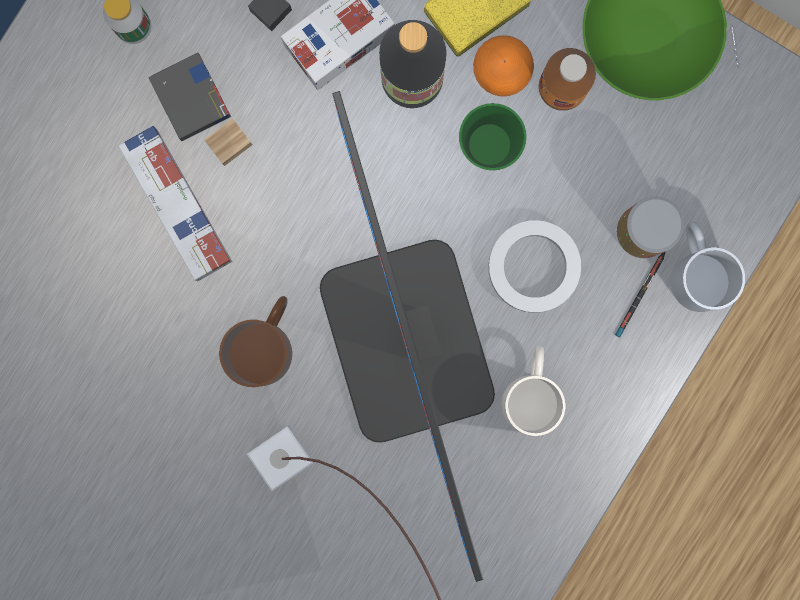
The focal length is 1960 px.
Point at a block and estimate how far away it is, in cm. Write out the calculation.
Pixel: (228, 142)
Edges: (214, 153), (242, 131)
Apparent size = √((242 − 214)² + (153 − 131)²) = 36 px
True size ≈ 4.3 cm
Depth = focal length × true size ÷ apparent size = 1960 × 4.3 ÷ 36 = 234.1 cm
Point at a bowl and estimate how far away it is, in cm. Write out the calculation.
Pixel: (654, 44)
Edges: (586, 50), (722, 50)
Apparent size = 722 − 586 = 136 px
True size ≈ 16.3 cm
Depth = focal length × true size ÷ apparent size = 1960 × 16.3 ÷ 136 = 234.9 cm
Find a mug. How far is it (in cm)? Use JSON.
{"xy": [534, 401], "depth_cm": 238.3}
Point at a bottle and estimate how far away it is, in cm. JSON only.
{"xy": [127, 20], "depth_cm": 229.2}
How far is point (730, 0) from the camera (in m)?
3.323
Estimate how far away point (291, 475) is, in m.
2.358
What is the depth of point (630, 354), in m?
2.388
